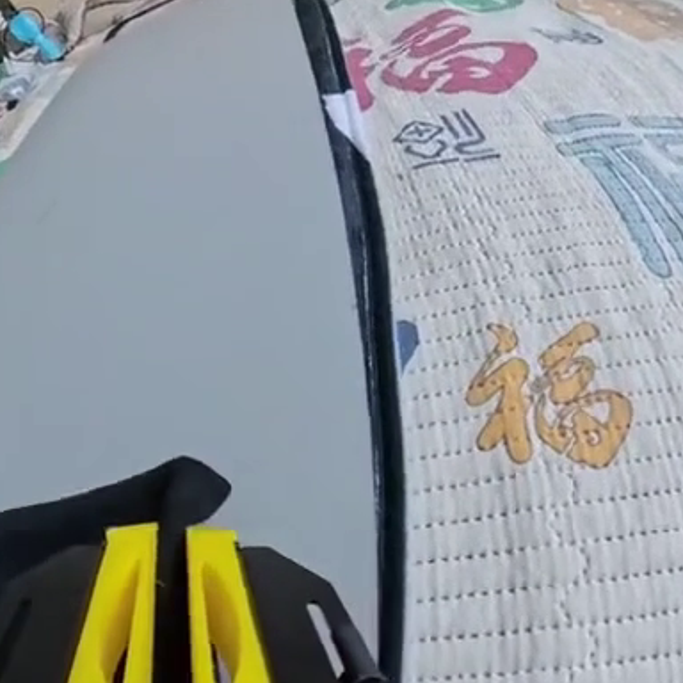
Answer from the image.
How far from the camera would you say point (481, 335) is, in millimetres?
About 240 mm from the camera.

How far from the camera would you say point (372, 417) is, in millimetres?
About 214 mm from the camera.

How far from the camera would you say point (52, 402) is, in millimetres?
About 278 mm from the camera.

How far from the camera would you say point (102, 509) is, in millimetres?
About 178 mm from the camera.

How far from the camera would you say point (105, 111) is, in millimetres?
About 628 mm from the camera.

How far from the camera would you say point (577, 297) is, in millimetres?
About 245 mm from the camera.

